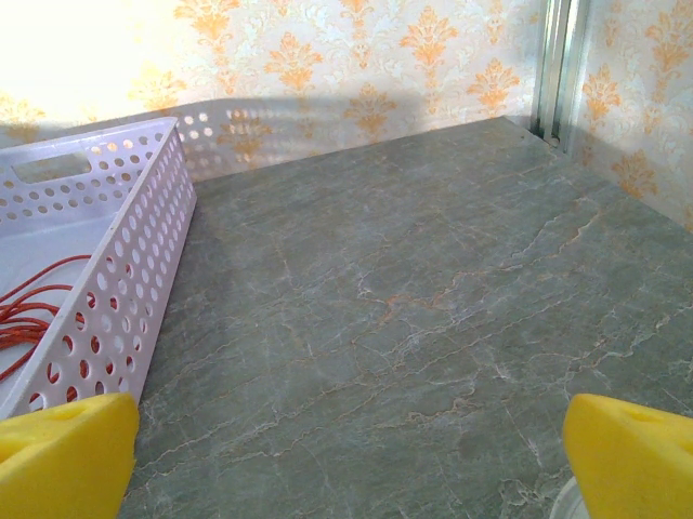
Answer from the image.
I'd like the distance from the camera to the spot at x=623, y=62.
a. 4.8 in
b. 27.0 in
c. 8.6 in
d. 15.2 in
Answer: d.
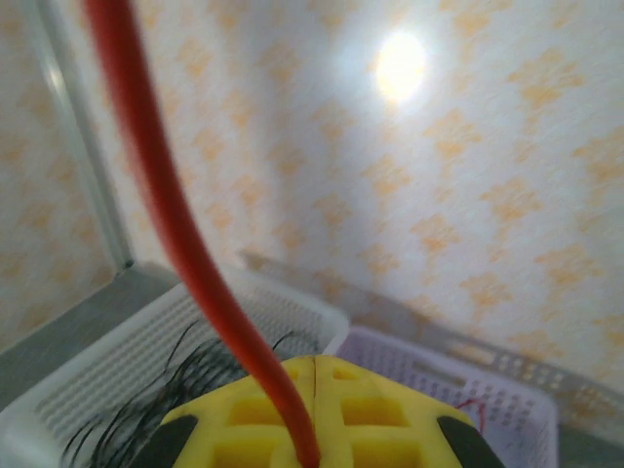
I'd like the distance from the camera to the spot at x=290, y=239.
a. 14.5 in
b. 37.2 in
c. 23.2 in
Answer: c.
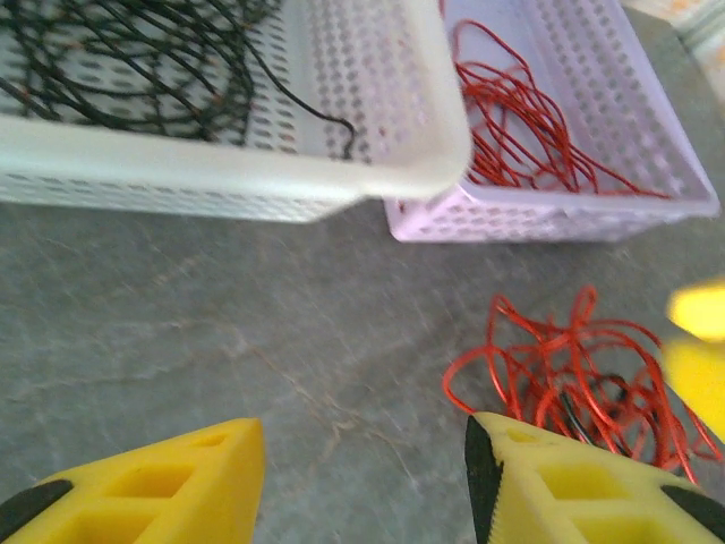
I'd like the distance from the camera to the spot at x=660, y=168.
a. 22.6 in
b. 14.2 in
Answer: b.
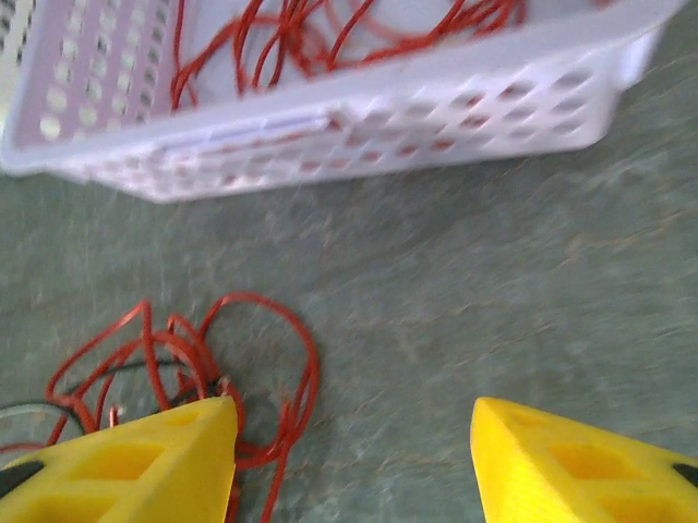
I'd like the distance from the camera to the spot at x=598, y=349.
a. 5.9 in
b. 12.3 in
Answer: a.
